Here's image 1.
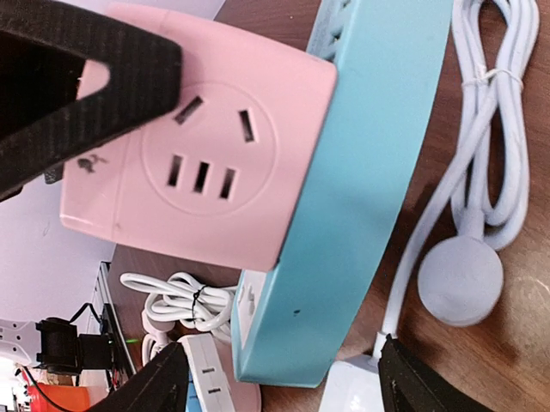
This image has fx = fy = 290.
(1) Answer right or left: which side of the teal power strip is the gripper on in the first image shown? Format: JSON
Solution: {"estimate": "left"}
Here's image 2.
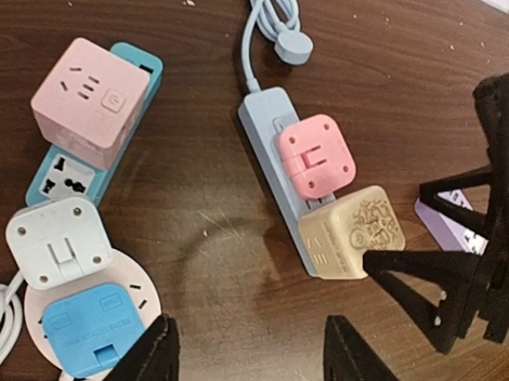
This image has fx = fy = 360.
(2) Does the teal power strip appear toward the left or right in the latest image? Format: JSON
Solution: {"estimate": "left"}
